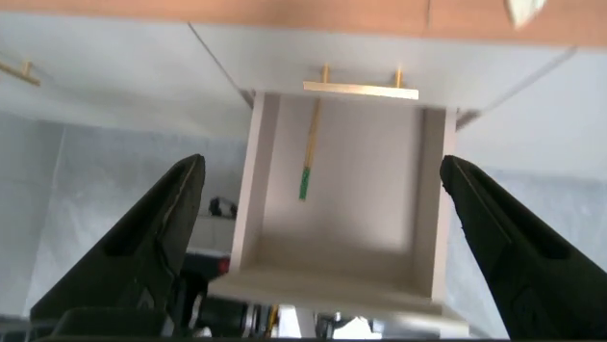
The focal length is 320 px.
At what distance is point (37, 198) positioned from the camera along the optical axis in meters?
1.087

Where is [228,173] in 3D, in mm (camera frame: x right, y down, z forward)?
(-259, 10, 1079)

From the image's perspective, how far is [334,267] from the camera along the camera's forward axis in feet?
2.149

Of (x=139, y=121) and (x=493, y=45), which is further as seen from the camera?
(x=139, y=121)

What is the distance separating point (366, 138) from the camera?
69.0 cm

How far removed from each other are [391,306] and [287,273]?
0.209m

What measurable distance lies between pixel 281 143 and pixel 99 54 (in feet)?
1.187

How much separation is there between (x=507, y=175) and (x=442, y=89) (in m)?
0.716

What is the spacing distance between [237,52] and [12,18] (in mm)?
258

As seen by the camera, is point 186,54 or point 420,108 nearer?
point 186,54

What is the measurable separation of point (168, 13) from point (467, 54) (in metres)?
0.327

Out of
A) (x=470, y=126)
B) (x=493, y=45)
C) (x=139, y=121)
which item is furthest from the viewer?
(x=139, y=121)

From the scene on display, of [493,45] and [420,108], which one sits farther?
[420,108]

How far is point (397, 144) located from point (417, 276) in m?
0.273

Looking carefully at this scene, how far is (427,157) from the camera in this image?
628mm

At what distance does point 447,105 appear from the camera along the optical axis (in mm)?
516

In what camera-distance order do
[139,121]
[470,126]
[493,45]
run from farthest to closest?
1. [139,121]
2. [470,126]
3. [493,45]

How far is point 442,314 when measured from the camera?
1.592 ft

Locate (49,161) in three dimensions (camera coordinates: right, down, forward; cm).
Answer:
(-90.3, -3.4, 110.0)

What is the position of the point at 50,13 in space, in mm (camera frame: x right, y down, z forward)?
(-269, -168, 329)

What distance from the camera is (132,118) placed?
0.820 m

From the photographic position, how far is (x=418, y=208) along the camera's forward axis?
2.124ft

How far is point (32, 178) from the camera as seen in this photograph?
1.054 m
